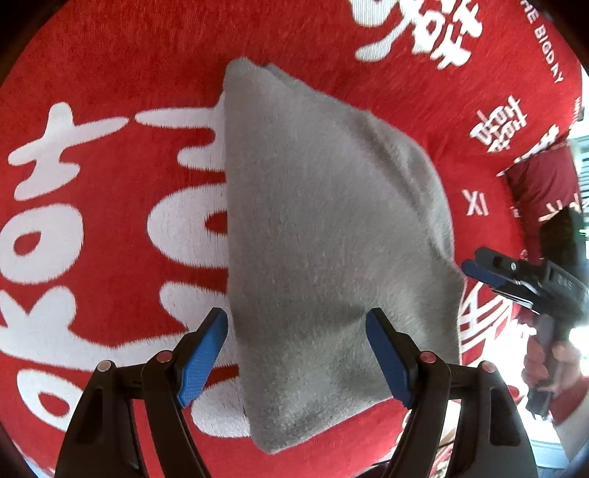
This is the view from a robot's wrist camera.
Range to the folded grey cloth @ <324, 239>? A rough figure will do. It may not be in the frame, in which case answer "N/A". Approx. 5 inches.
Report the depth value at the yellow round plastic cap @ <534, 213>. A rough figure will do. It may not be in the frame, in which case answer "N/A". N/A
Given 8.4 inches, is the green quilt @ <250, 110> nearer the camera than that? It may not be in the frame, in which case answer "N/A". N/A
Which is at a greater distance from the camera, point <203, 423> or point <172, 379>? Point <203, 423>.
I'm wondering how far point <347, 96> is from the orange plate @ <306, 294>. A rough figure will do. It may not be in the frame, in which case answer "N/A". N/A
